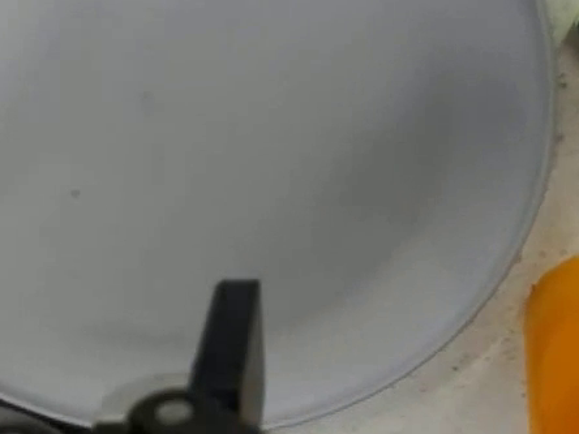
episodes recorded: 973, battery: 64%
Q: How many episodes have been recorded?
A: 973 episodes.
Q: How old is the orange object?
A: Can't tell from a photo.
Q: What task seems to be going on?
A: Possibly moving something to or from a plate.
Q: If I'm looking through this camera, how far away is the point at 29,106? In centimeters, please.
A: 32.9
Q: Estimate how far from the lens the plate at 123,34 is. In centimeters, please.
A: 31.5
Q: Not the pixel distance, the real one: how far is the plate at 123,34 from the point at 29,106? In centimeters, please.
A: 4.3
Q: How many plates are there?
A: There is one plate.
